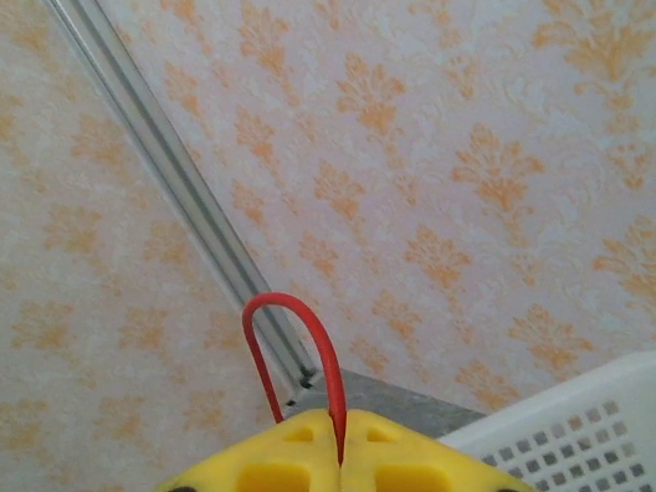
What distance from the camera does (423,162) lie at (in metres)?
0.308

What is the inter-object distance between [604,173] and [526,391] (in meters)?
0.197

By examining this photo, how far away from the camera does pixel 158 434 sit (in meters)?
0.535

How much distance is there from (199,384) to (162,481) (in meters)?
0.110

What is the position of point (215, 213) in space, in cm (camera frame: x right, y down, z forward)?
(-12.4, -3.6, 54.1)

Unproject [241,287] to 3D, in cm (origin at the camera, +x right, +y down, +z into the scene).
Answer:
(-10.0, 4.9, 57.0)

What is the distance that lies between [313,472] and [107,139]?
0.507 metres

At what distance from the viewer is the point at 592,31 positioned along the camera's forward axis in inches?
7.90

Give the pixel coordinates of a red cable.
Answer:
(327, 349)

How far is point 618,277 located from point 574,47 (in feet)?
0.409

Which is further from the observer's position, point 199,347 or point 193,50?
point 199,347

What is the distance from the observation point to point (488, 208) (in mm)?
292

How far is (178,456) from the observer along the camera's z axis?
0.548 m

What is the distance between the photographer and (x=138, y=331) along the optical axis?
0.522 m

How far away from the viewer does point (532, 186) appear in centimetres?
26.3

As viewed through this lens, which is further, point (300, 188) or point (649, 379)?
point (300, 188)

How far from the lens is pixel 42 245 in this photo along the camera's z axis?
468 millimetres

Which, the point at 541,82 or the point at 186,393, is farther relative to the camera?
the point at 186,393
